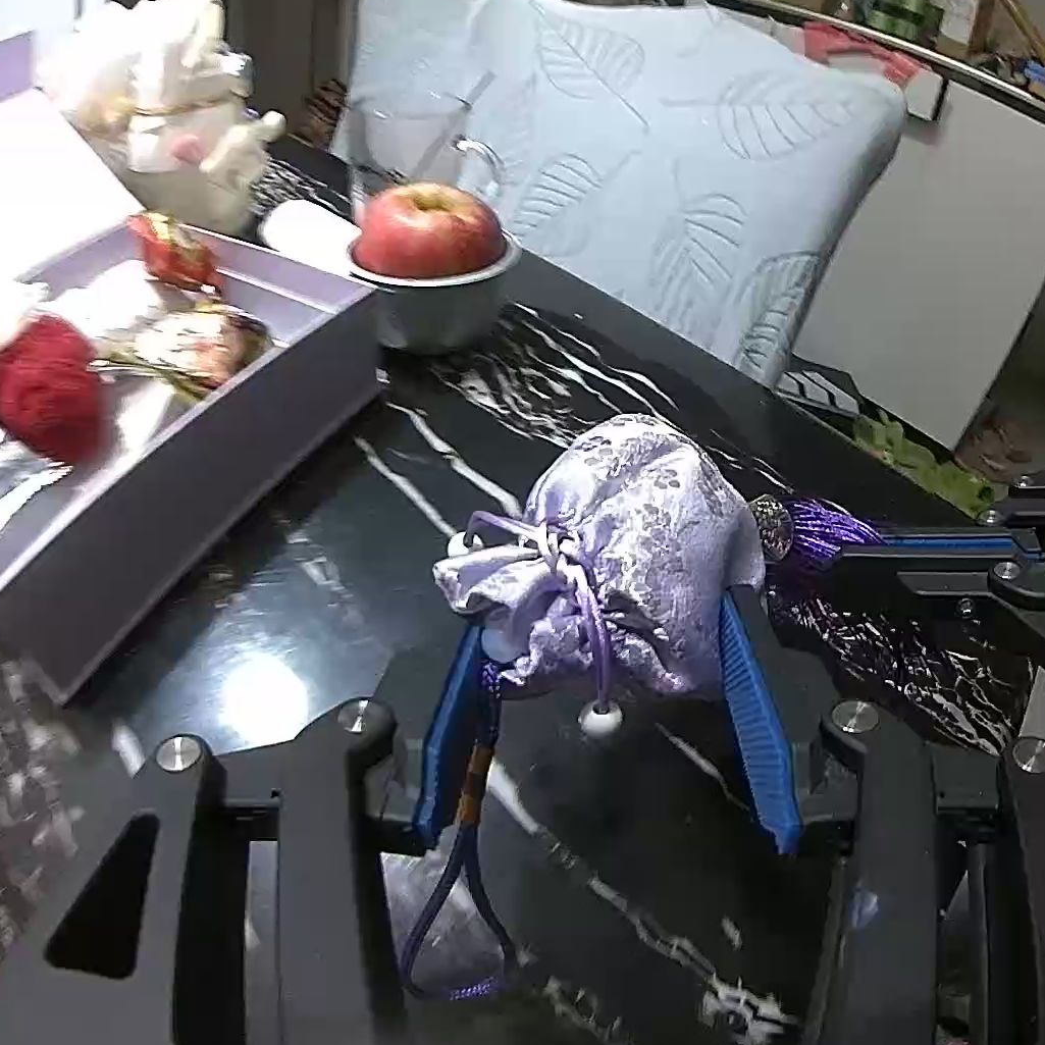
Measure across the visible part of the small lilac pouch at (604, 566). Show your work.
Real span ≈ 5.0 cm
Endpoints: (540, 479), (698, 694)
Span in pixels = √((698 - 540)² + (694 - 479)²) = 267 px
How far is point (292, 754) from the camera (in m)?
0.066
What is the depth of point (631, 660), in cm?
10.0
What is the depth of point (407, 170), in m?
0.366
